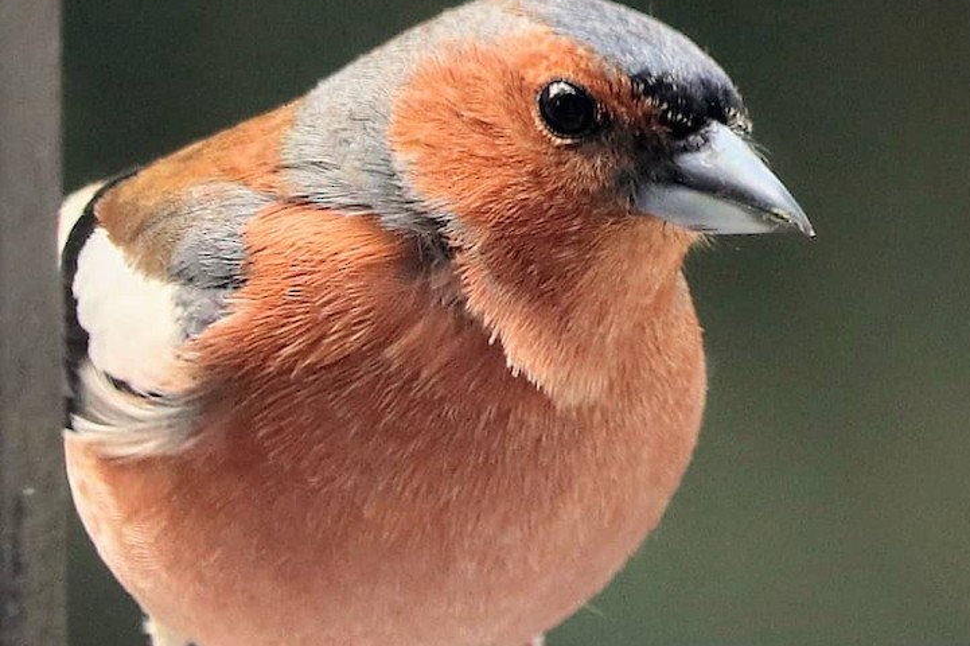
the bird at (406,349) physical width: 5.2 centimeters.
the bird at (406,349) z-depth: 26.5 centimeters.
